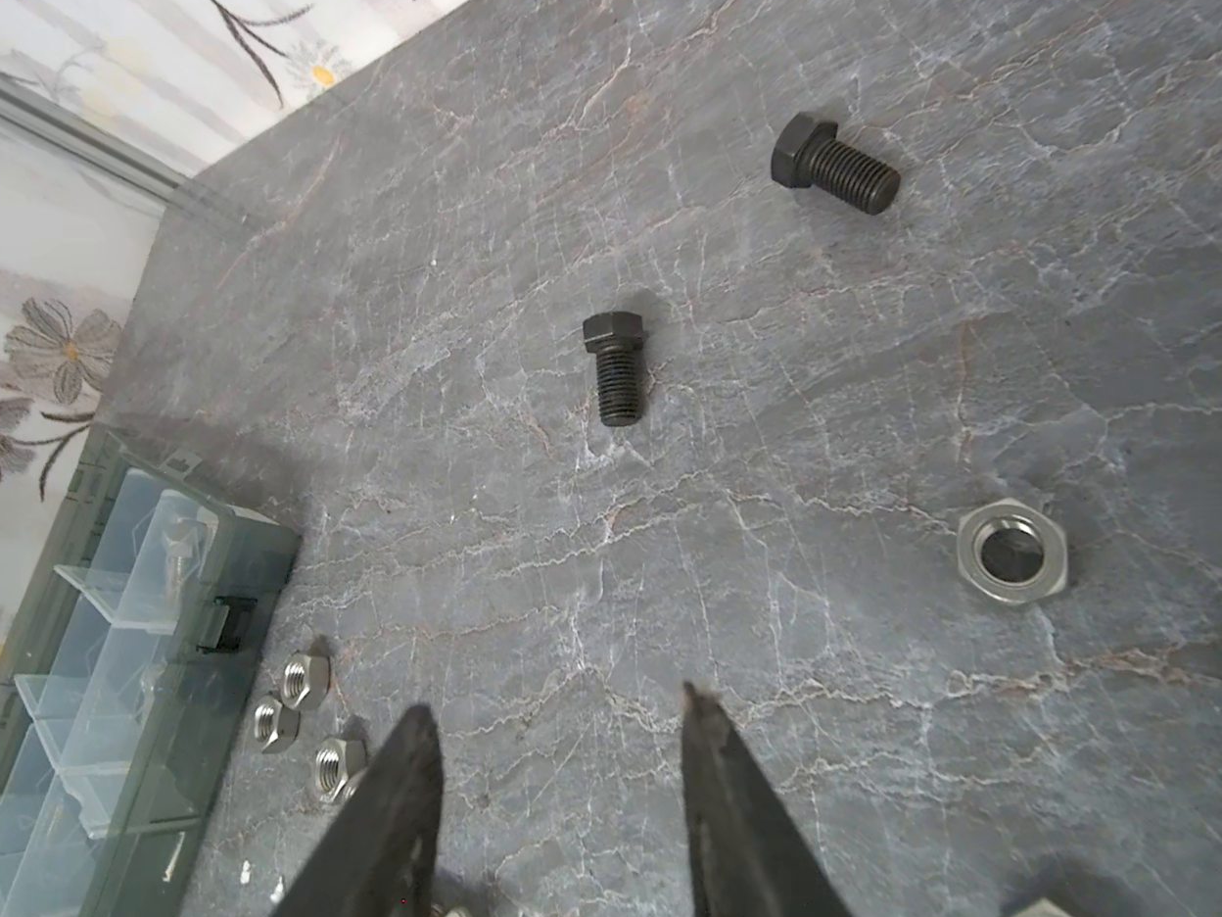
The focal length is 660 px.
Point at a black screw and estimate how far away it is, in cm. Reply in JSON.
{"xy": [614, 368], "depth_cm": 26.1}
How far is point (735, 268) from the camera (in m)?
0.259
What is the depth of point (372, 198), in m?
0.460
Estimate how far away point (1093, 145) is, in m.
0.196
